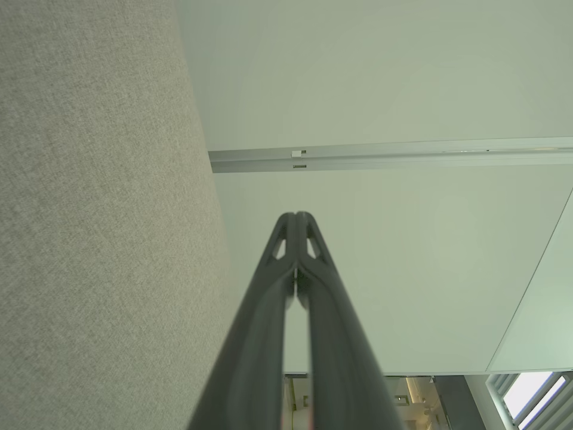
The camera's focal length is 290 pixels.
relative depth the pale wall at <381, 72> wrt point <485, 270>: -28.6 centimetres
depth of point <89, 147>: 18.5 centimetres
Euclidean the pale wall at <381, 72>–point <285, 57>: 20.7 centimetres
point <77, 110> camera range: 17.4 centimetres
